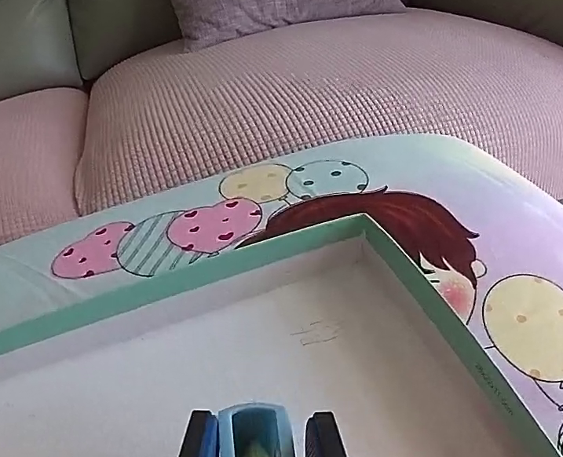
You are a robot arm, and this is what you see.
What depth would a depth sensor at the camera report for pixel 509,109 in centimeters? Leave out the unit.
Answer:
51
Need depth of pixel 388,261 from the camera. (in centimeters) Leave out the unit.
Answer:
24
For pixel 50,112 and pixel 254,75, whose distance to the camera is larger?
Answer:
pixel 50,112
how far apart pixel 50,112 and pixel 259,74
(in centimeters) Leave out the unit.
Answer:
34
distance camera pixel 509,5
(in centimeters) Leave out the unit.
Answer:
75
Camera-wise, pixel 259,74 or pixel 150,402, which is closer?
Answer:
pixel 150,402
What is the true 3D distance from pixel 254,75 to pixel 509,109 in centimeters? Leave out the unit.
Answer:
30
